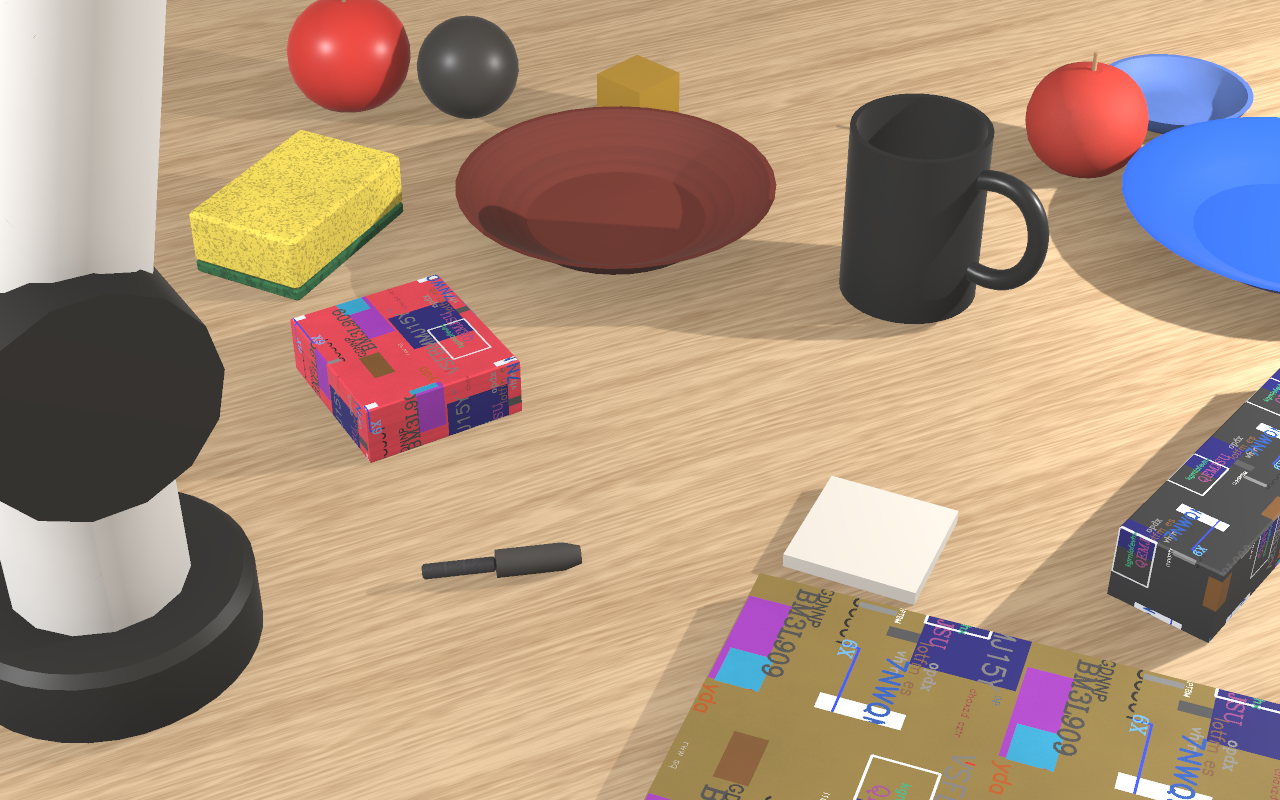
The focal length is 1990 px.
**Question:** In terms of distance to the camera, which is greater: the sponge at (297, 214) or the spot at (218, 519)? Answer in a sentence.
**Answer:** Between the sponge at (297, 214) and the spot at (218, 519), the greater distance from the camera belongs to the sponge at (297, 214).

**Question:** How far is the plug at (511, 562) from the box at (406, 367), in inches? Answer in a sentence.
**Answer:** Taking depth into account, the plug at (511, 562) and the box at (406, 367) are 4.8 inches apart.

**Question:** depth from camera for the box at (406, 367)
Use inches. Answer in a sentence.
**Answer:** Along the camera's viewing axis, the box at (406, 367) is 34.5 inches out.

